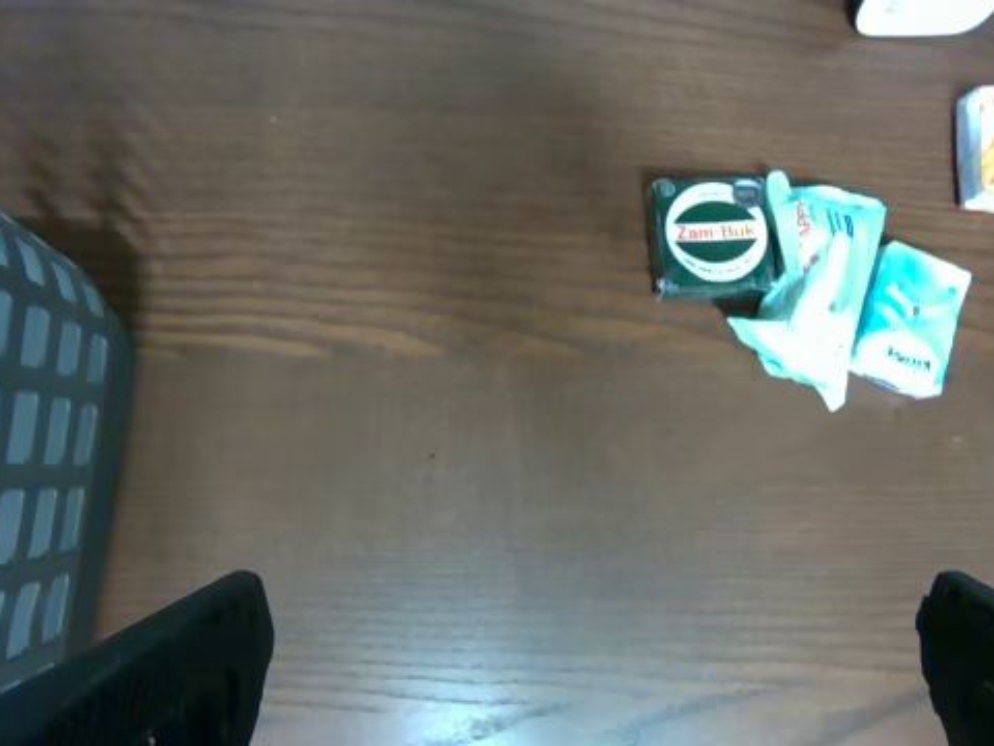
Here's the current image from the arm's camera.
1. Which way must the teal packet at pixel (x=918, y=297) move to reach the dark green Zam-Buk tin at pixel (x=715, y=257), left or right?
left
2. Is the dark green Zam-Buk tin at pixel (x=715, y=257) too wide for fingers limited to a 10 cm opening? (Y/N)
N
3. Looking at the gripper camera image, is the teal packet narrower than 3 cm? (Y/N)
N
